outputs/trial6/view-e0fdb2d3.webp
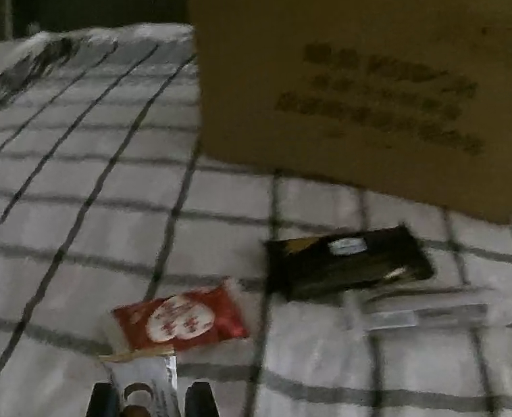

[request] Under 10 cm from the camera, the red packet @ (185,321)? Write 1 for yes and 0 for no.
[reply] 0
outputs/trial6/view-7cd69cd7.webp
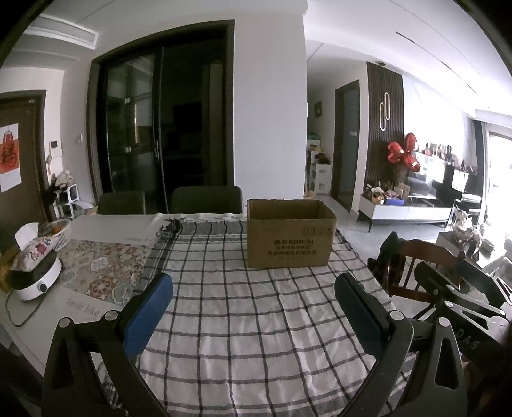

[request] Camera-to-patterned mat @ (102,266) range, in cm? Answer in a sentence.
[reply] Seen from the camera, the patterned mat @ (102,266) lies at a depth of 49.2 cm.
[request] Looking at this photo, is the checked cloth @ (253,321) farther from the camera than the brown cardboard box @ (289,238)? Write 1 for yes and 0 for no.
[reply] 0
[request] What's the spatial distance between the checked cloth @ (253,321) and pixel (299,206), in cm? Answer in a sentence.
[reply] Going straight from the checked cloth @ (253,321) to pixel (299,206) covers 37.2 cm.
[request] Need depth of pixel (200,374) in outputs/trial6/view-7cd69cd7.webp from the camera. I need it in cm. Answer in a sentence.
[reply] Pixel (200,374) in outputs/trial6/view-7cd69cd7.webp appears at a camera distance of 24.6 cm.
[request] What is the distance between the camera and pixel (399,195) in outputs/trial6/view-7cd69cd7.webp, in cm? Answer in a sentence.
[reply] As far as I can tell, pixel (399,195) in outputs/trial6/view-7cd69cd7.webp is 211.1 cm from the camera.
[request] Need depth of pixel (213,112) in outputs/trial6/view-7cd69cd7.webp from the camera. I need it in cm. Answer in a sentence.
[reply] The camera is separated from pixel (213,112) in outputs/trial6/view-7cd69cd7.webp by 152.2 cm.
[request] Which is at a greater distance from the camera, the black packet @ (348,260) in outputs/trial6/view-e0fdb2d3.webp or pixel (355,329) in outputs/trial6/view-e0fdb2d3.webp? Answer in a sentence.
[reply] Between the black packet @ (348,260) in outputs/trial6/view-e0fdb2d3.webp and pixel (355,329) in outputs/trial6/view-e0fdb2d3.webp, the object deeper in the scene is the black packet @ (348,260) in outputs/trial6/view-e0fdb2d3.webp.
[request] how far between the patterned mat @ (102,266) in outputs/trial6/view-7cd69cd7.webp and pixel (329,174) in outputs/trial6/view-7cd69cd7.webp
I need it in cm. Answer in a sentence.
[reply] The distance from the patterned mat @ (102,266) in outputs/trial6/view-7cd69cd7.webp to pixel (329,174) in outputs/trial6/view-7cd69cd7.webp is 374.8 cm.
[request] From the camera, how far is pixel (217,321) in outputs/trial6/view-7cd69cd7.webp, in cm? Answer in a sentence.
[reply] From the lens, pixel (217,321) in outputs/trial6/view-7cd69cd7.webp is about 36.2 cm away.
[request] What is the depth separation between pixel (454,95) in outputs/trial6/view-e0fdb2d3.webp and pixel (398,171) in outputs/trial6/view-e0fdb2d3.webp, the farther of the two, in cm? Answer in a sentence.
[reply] Behind pixel (454,95) in outputs/trial6/view-e0fdb2d3.webp, at a greater camera distance, sits pixel (398,171) in outputs/trial6/view-e0fdb2d3.webp, by 4.3 cm.
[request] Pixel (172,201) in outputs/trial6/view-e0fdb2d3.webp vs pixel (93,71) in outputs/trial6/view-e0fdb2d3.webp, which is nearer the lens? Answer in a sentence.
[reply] When pixel (172,201) in outputs/trial6/view-e0fdb2d3.webp and pixel (93,71) in outputs/trial6/view-e0fdb2d3.webp are compared by distance to the camera, the closer is pixel (172,201) in outputs/trial6/view-e0fdb2d3.webp.
